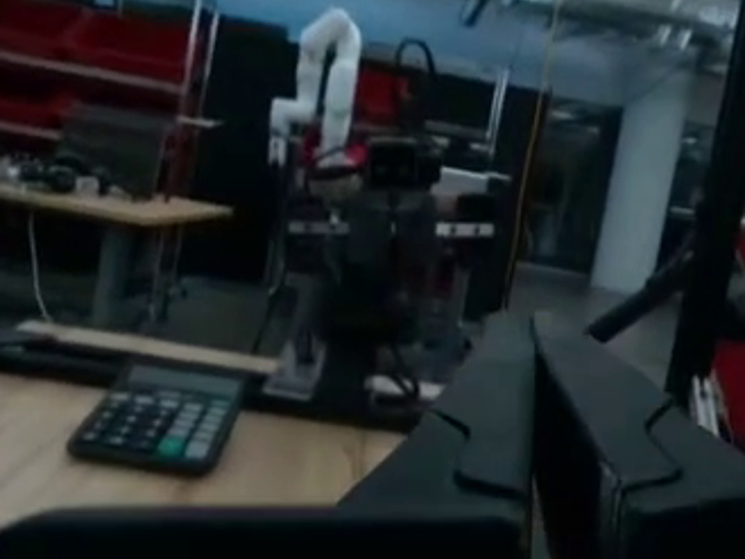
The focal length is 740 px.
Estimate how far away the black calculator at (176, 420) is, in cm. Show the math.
True size ~ 11.6 cm
Edge pixels: (97, 407), (229, 429)
Size in the image = sqrt((229 - 97)**2 + (429 - 407)**2) = 134 px
Distance from the camera = focal length * true size / size in the image = 740 * 11.6 / 134 = 64.1 cm
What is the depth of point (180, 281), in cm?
361.2
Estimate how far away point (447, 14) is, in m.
4.396
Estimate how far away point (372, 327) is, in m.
0.768
